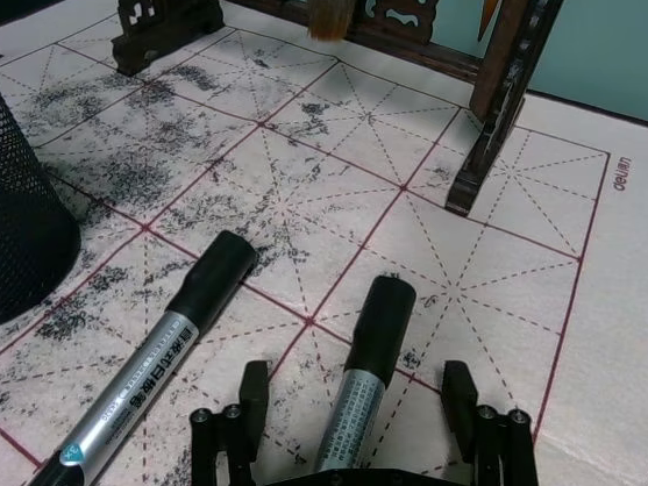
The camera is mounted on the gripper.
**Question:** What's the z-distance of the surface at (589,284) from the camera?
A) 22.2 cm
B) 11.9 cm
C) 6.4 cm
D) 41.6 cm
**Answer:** A)

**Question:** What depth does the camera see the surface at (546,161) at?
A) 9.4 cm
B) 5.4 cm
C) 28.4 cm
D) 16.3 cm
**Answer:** C)

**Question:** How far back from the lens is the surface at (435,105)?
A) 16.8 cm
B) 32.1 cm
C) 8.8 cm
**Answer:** B)

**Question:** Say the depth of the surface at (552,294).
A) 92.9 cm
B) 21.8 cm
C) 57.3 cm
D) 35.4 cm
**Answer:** B)

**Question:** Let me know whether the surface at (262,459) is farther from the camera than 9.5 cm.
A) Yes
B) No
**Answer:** A)

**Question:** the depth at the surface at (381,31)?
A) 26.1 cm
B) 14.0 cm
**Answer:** A)

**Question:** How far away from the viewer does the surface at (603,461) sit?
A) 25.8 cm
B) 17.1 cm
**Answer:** B)

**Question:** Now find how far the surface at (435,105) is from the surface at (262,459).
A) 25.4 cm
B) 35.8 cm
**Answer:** A)

